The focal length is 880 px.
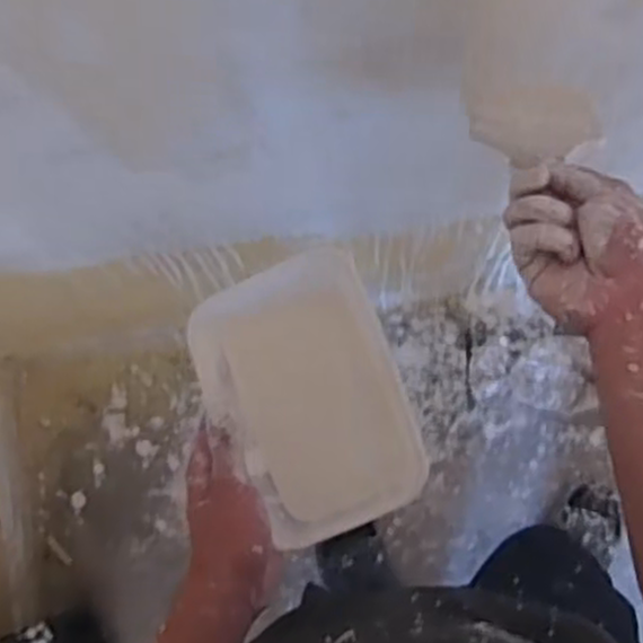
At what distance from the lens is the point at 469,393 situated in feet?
4.746

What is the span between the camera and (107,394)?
154.2 centimetres

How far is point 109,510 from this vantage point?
1.438m

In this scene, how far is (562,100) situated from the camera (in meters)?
0.628

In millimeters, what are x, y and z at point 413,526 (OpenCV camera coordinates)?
(150, 337, 1417)

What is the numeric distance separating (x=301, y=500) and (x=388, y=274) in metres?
0.760

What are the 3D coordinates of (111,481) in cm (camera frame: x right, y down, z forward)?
(-35.1, 26.8, 144.3)

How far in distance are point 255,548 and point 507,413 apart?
0.998 metres

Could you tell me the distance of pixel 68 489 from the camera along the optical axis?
1.440 meters

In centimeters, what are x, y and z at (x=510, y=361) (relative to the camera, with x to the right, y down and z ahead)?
(31.0, 6.9, 145.5)

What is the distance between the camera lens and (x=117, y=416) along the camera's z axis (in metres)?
1.467

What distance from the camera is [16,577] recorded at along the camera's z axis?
1.334 metres

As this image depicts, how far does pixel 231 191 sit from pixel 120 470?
0.704 m

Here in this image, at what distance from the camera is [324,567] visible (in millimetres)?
1330

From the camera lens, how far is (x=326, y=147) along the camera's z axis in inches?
33.96
